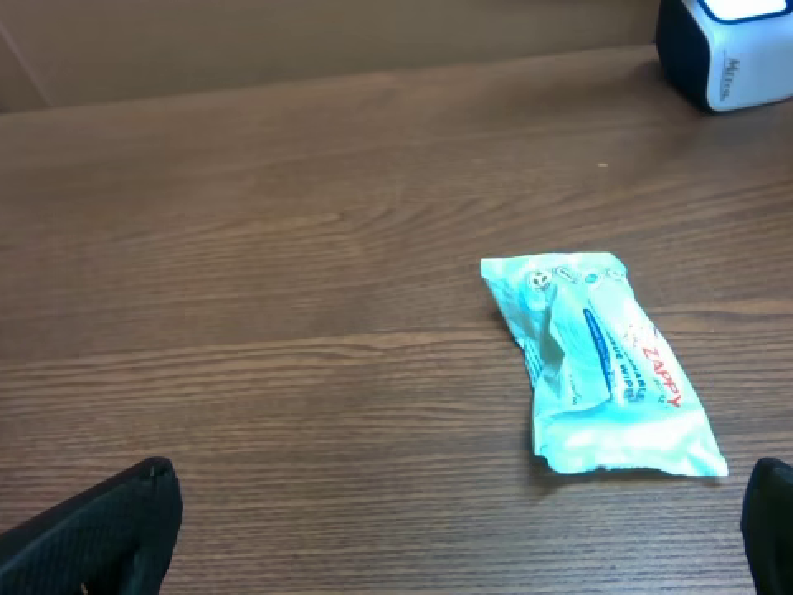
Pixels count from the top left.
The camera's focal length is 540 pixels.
1. does the teal packet at pixel [620, 415] fall within 0.3 metres of gripper tips
Return a boolean.
true
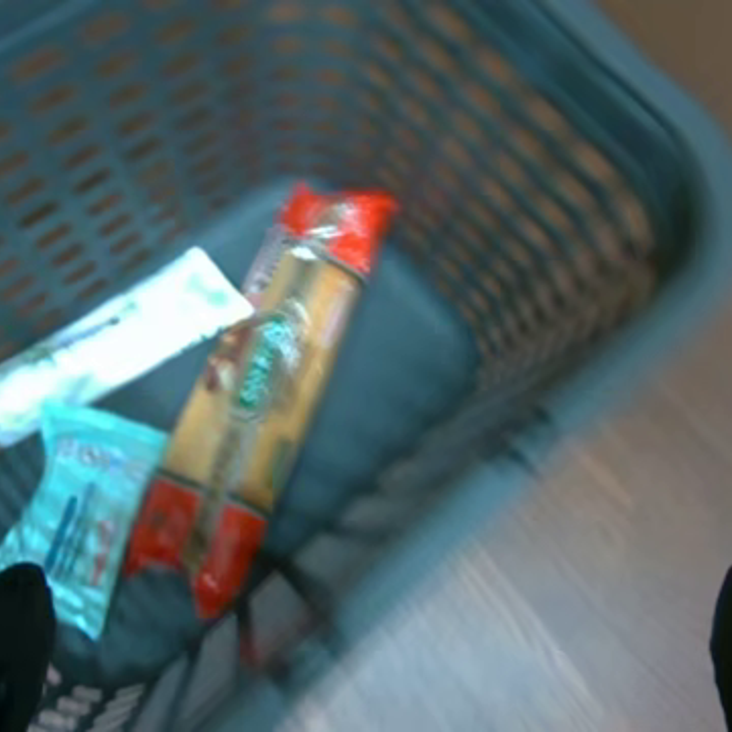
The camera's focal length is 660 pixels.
2. does the snack bag at pixel [240, 428] fall within 0.86 metres of gripper tips
Return a boolean.
true
